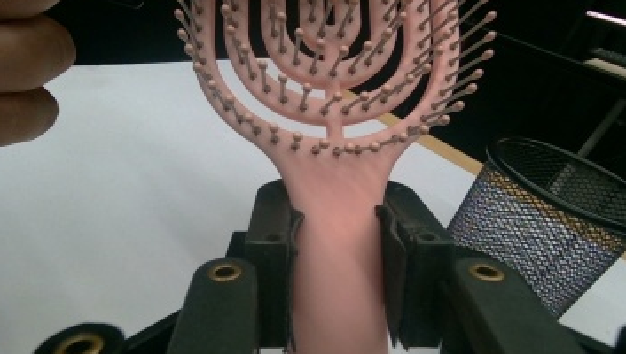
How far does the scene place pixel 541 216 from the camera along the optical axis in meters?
0.190

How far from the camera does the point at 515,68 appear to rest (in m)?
1.494

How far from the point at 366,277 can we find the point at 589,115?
5.309ft

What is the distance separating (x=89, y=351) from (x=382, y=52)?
0.285 feet

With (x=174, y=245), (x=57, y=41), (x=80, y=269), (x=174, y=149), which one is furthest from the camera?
(x=174, y=149)

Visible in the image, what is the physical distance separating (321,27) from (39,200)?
0.699ft

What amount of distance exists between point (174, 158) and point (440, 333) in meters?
0.264

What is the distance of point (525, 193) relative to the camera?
7.59 inches

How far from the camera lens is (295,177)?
0.090 metres

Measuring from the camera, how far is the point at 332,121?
9.5cm

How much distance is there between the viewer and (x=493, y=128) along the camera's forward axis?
5.214 feet

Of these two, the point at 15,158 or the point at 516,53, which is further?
the point at 516,53

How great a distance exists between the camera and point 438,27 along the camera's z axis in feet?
0.318

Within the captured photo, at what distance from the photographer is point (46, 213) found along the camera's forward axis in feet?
0.706

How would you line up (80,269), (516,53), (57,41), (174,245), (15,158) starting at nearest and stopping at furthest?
(57,41) → (80,269) → (174,245) → (15,158) → (516,53)

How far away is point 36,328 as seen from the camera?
0.527ft

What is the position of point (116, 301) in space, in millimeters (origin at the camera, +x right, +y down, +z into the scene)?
(-96, 61, 182)

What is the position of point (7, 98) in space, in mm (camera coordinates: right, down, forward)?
(-90, -23, 110)

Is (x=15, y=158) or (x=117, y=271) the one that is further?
(x=15, y=158)

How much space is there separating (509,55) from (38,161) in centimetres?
109.6

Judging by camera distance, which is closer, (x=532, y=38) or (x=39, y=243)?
(x=39, y=243)

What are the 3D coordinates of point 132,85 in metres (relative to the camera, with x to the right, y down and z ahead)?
(-0.182, -0.092, 0.381)

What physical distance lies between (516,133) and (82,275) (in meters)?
1.650
